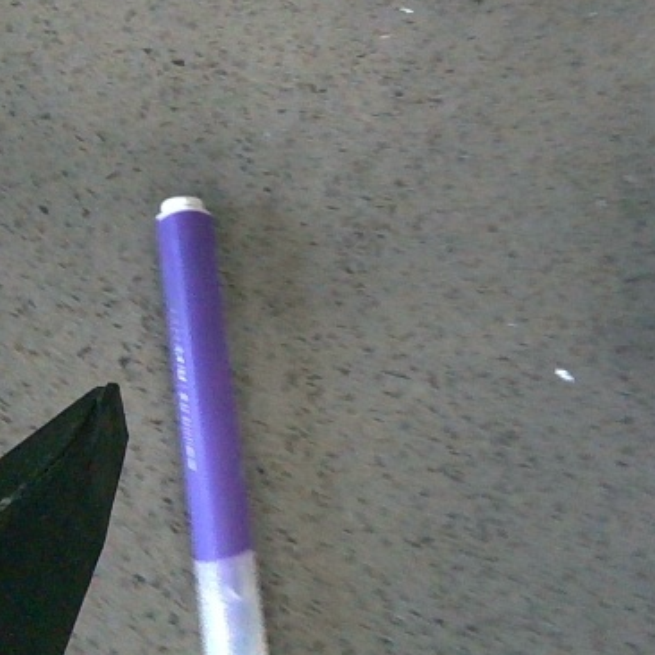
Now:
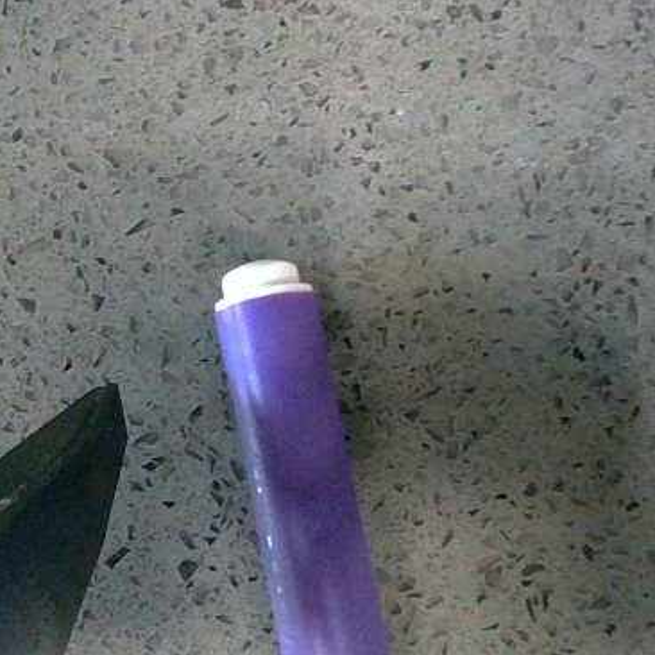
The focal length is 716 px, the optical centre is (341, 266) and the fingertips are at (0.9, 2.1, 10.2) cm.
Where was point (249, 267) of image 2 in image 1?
[177, 198]
